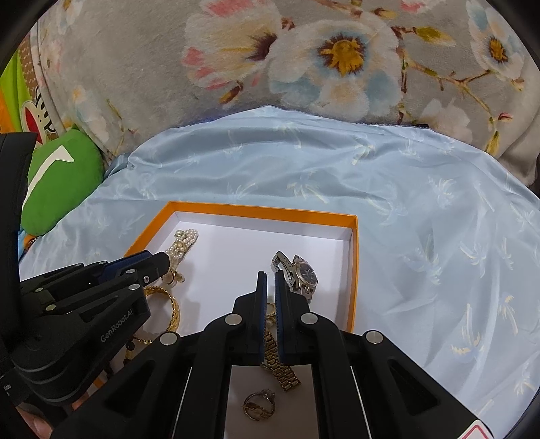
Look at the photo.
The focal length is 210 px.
How far away from the viewer does pixel 189,66 sit, in centimetres? No need to be exact.
26

how far pixel 189,66 from pixel 273,172
In centimetres, please. No need to be exact.
25

Can you see whether pixel 246,244 or pixel 368,125 is farther from the camera?
pixel 368,125

From pixel 269,229, how far is pixel 328,304, in centimetres? No need to be exact.
10

